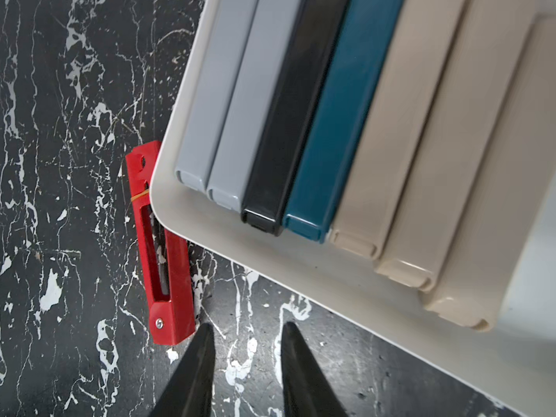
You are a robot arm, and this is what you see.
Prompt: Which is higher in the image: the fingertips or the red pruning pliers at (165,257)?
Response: In the image, the red pruning pliers at (165,257) appears higher than the fingertips.

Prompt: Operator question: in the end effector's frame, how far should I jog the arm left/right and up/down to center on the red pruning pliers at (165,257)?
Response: You'd move 67 mm to the left and 50 mm down.

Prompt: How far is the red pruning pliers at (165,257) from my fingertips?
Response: 127 mm away.

